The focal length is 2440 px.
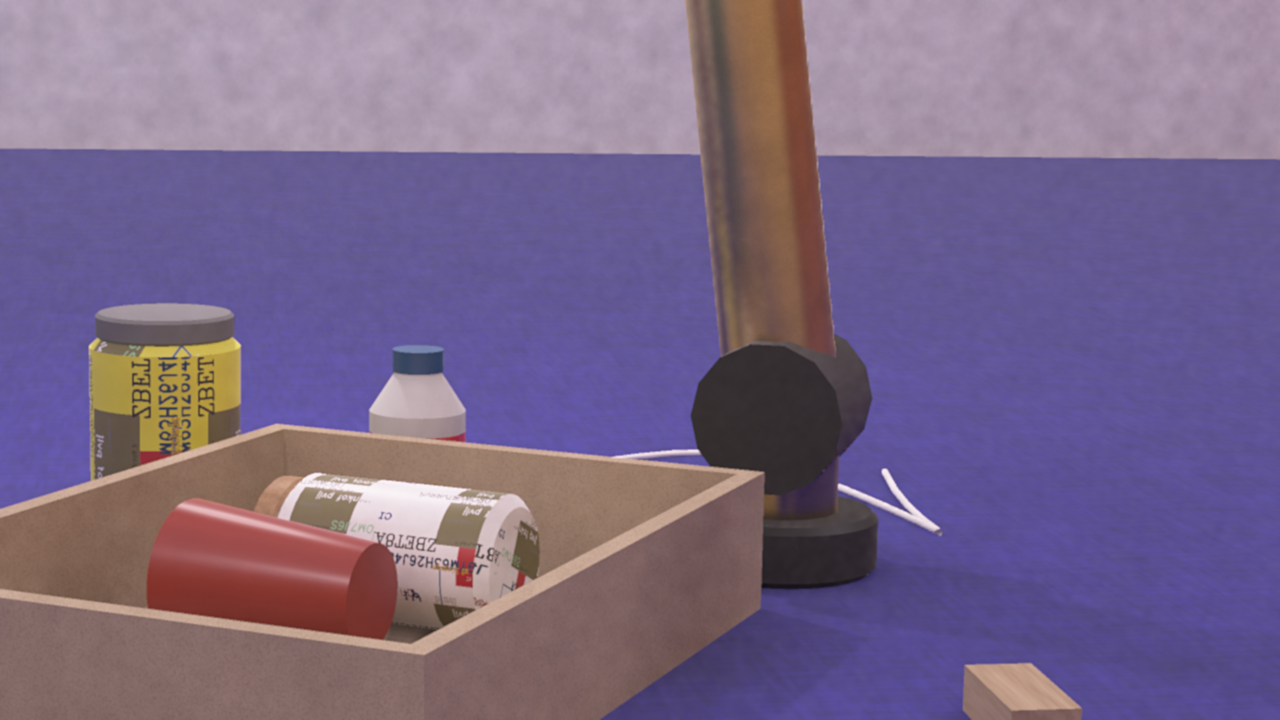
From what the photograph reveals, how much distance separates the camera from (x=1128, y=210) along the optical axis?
3788 mm

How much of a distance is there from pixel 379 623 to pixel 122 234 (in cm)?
205.1

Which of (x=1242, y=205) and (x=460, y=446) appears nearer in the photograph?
(x=460, y=446)

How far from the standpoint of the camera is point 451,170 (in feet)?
14.088

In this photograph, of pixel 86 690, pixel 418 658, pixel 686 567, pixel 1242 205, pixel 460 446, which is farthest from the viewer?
pixel 1242 205

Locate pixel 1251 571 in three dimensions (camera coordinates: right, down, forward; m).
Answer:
(0.358, 0.124, 1.426)

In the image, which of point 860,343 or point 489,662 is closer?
point 489,662

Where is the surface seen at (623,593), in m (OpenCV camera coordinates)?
(-0.008, 0.108, 1.128)

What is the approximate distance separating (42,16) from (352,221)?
148.3 cm

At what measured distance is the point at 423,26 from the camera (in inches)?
185.12

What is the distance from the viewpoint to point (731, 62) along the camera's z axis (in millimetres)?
1344

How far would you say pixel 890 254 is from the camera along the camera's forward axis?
10.129ft

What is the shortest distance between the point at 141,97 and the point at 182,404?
131.68 inches

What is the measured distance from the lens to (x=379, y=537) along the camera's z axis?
1.222 m

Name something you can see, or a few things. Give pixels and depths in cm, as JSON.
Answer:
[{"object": "block", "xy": [1014, 694], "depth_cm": 109.0}]

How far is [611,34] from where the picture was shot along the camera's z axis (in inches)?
187.81

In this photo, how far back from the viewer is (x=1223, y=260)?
10.173 ft

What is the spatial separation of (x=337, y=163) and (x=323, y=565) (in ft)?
10.854
